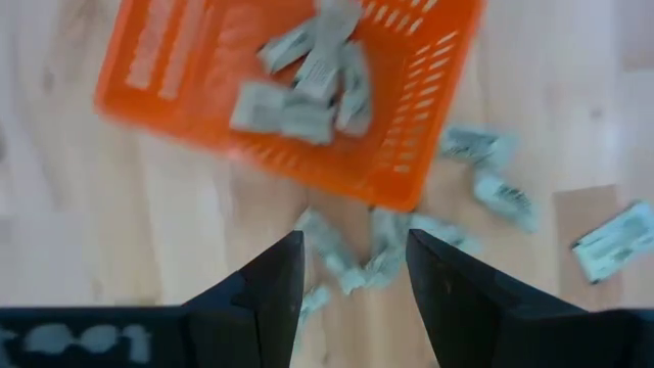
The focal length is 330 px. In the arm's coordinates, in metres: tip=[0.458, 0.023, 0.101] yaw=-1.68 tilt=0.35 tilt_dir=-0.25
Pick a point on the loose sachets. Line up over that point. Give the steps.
Loose sachets: pixel (378, 250)
Where the gripper would land: (337, 216)
Gap right in the picture ≈ 0.024 m
Gap up in the picture ≈ -0.021 m
Picture right, in the arm's axes = (cos(yaw), sin(yaw)) = (cos(-1.68), sin(-1.68)) = (-0.109, -0.994)
Picture up, in the arm's axes = (-sin(yaw), cos(yaw)) = (0.994, -0.109)
Move = gap right × picture right + gap up × picture up = 0.024 × (-0.109, -0.994) + (-0.021) × (0.994, -0.109) = (-0.023, -0.022) m
New position = tip + move = (0.458, 0.023) + (-0.023, -0.022) = (0.435, 0.001) m
Distance to move = √((-0.023)² + (-0.022)²) = 0.032 m
Already lined up (within 0.02 m)? 0.032 ≥ 0.02, so no
